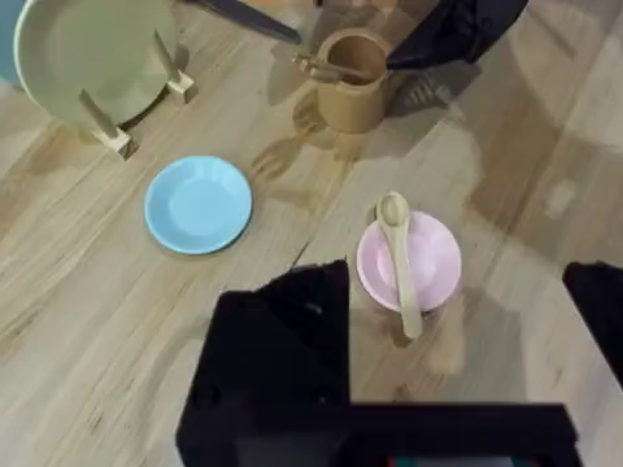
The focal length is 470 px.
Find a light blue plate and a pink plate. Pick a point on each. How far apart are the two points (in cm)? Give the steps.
Light blue plate: at (200, 205), depth ~ 36.2 cm
Pink plate: at (427, 260), depth ~ 35.9 cm
Gap in the image plane ~ 17.8 cm
Depth gap = 36.2 - 35.9 = 0.3 cm
Straight-line distance = sqrt(gap in the image plane**2 + depth gap**2) = sqrt(17.8**2 + 0.3**2) = 17.8 cm
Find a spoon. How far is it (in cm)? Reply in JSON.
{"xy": [397, 260], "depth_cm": 35.2}
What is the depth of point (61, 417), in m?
0.316
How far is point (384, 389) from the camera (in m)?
0.335
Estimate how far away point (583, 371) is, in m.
0.347
